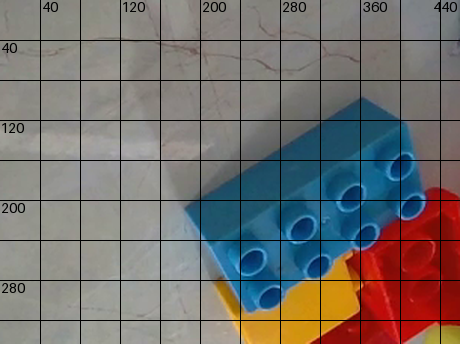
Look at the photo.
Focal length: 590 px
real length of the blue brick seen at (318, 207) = 6.3 cm
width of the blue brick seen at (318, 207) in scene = 3.6 cm
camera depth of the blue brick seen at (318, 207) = 16.2 cm
